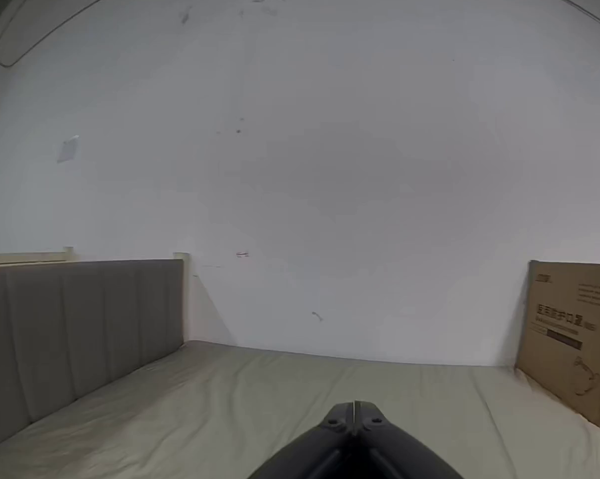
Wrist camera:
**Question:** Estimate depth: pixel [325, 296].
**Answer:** It's about 43.5 in away.

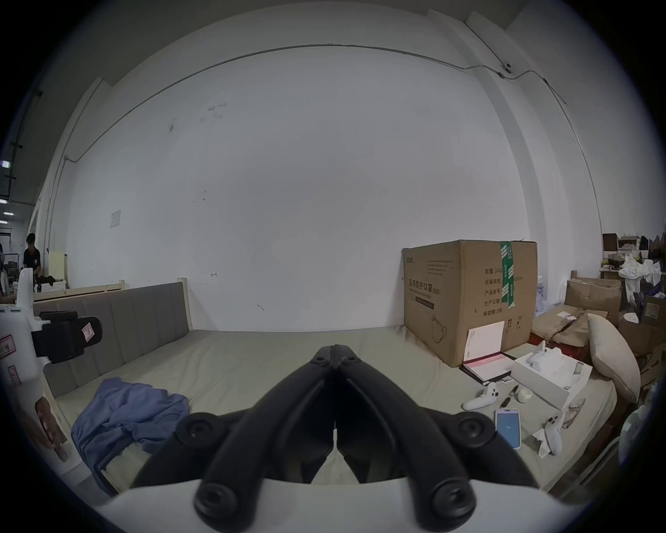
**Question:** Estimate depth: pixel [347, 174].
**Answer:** It's about 47.0 in away.

